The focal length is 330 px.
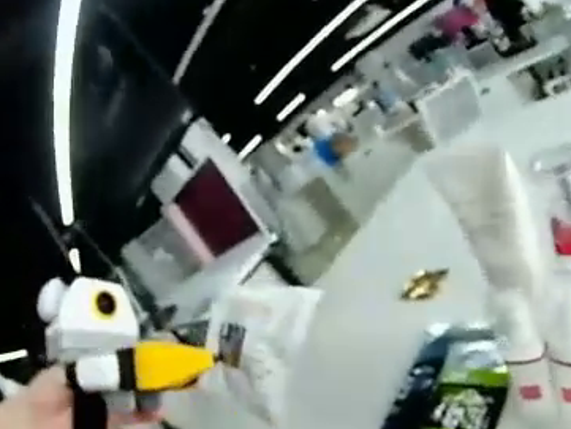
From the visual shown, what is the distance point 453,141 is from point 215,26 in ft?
10.492

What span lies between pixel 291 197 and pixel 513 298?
3.501 m

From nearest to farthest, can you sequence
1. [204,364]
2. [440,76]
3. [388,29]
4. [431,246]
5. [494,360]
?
[204,364], [494,360], [431,246], [440,76], [388,29]

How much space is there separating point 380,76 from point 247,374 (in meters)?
4.520

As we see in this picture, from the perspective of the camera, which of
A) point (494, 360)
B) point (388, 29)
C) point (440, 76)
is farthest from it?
point (388, 29)

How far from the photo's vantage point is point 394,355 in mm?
341

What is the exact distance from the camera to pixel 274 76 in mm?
4589

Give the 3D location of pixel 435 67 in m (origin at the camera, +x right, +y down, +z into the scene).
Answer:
(1.781, -1.885, 3.522)

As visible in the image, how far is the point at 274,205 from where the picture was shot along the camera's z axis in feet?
12.659

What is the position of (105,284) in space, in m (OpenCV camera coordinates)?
(-0.153, 0.052, 0.251)

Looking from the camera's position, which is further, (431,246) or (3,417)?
(431,246)

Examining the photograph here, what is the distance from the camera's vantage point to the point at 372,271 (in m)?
0.587

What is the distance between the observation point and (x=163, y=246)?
4560 millimetres

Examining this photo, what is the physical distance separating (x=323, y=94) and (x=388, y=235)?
420.1 centimetres

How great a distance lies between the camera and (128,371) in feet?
0.526

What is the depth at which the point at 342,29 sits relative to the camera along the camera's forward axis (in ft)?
13.476

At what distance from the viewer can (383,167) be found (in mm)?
2723

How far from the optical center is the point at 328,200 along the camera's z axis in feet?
11.728

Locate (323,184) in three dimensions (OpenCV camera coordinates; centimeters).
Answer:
(39.7, -32.3, 352.0)

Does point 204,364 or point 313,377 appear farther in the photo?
point 313,377

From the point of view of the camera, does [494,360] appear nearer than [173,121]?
Yes

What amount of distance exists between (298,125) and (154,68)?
13.805ft

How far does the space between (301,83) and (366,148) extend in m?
2.252
